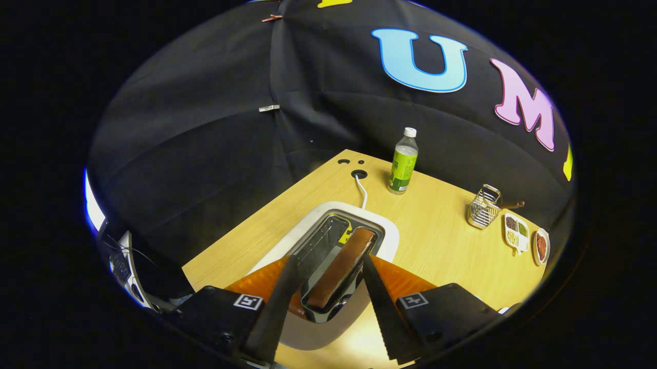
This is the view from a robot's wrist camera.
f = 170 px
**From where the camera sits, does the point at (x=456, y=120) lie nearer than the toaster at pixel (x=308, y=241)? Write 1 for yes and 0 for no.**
0

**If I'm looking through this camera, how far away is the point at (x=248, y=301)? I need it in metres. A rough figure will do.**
Roughly 0.06 metres.

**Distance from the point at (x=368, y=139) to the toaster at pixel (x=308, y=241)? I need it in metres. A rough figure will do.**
Roughly 0.61 metres.

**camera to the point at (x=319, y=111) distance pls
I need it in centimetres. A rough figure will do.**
Roughly 69 centimetres.

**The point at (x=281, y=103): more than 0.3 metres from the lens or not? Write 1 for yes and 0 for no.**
1

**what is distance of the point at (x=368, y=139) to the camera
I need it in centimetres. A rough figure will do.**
Roughly 67 centimetres.

